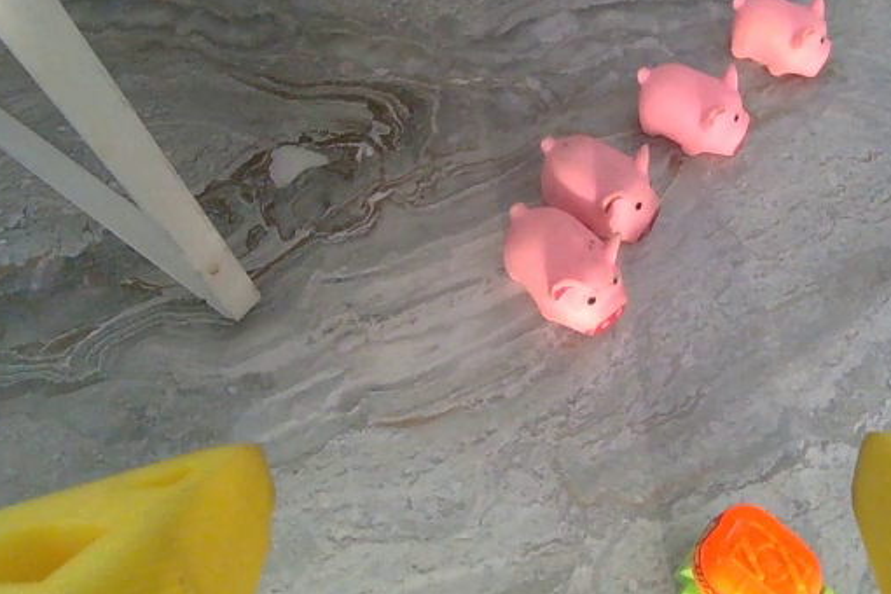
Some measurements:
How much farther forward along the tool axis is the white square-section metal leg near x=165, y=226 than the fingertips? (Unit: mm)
Roughly 87 mm.
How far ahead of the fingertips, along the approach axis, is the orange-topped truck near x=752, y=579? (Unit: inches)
Roughly 1.8 in.
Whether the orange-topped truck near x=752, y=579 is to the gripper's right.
Yes.
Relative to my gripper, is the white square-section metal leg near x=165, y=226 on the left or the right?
Left.
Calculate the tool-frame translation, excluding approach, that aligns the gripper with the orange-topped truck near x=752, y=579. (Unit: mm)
49 mm right; 82 mm down.
